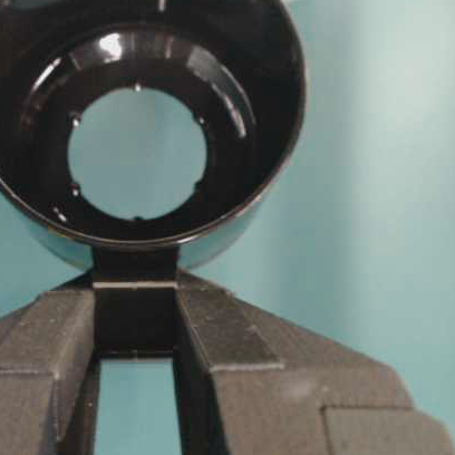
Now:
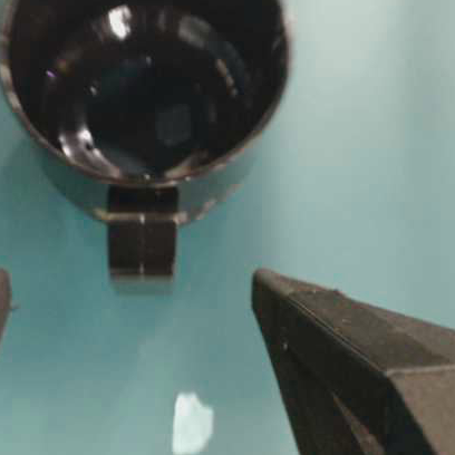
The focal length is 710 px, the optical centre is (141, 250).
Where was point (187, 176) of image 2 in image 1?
moved
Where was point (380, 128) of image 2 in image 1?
[440, 162]
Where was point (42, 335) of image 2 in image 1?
hidden
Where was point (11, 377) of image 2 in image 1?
hidden
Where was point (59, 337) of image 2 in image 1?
hidden
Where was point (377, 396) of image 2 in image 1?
on the gripper
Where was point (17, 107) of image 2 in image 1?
moved
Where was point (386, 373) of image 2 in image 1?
on the gripper
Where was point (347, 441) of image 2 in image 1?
on the gripper
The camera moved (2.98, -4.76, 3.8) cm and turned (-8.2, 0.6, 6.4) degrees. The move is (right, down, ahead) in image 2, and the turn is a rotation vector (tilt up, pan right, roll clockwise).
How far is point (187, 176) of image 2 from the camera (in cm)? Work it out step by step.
Same point in image 1: it moved, so can't triangulate
Depth by eye ~ 16.9 cm
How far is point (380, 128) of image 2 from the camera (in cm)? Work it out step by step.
Same point in image 1: (440, 162)
Lens distortion: small
With the camera's turn undone = (440, 162) rotated by (8.2, -0.6, -6.4) degrees = (423, 23)
Disparity in y = 23 - 128 = -105 px
Pixels from centre = 23 - 250 = -227 px
Depth = (focal length * move down - pixels from centre * move ahead) / disparity = (710 * (-4.76) - (-227) * 3.8) / (-105) = (-3379.6 - (-862.6)) / (-105) = -2517 / (-105) = 24.0 cm
